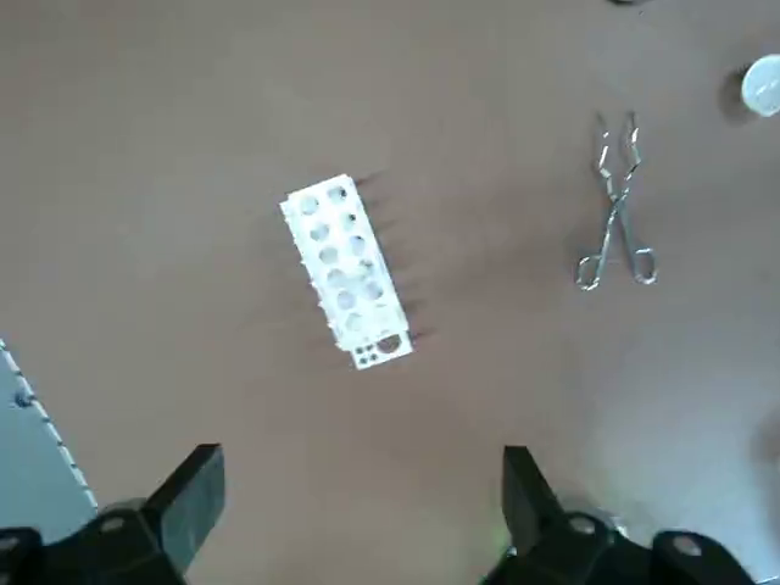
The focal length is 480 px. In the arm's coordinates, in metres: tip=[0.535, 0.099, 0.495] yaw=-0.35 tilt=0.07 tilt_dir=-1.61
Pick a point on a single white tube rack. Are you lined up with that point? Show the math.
Single white tube rack: pixel (346, 269)
Spot straight below the gripper: (382, 275)
Error right in the picture ≈ -0.042 m
Error up in the picture ≈ 0.007 m
Picture right, in the arm's axes = (cos(yaw), sin(yaw)) = (cos(-0.35), sin(-0.35)) = (0.939, -0.343)
Picture up, in the arm's axes = (-sin(yaw), cos(yaw)) = (0.343, 0.939)
Move = error right × picture right + error up × picture up = -0.042 × (0.939, -0.343) + 0.007 × (0.343, 0.939) = (-0.037, 0.021) m
New position = tip + move = (0.535, 0.099) + (-0.037, 0.021) = (0.498, 0.120) m
Distance to move = √((-0.037)² + 0.021²) = 0.043 m
Lined up (within 0.02 m)? 0.043 ≥ 0.02, so no
